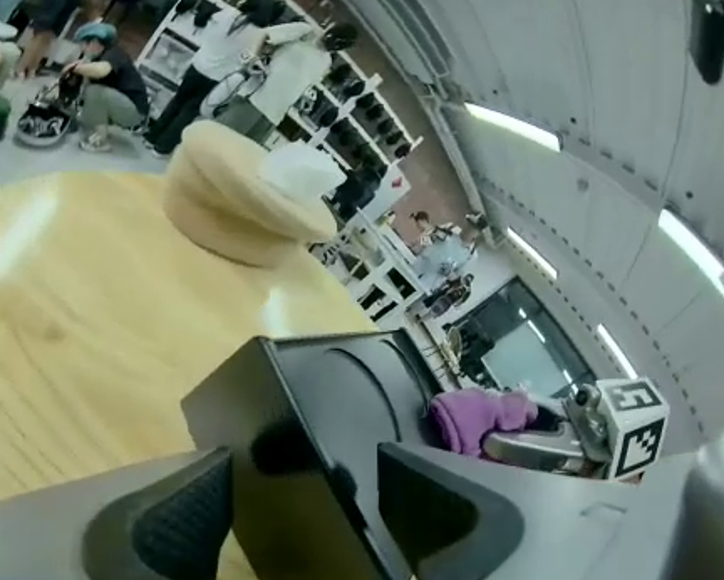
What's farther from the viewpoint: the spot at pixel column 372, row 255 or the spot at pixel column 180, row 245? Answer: the spot at pixel column 372, row 255
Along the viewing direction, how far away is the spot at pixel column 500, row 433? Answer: ~20.6 cm
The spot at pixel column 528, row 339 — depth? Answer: ~545.5 cm
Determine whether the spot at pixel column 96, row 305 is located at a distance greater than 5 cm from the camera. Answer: yep
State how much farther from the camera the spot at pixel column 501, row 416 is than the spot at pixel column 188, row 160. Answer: ~3.4 cm
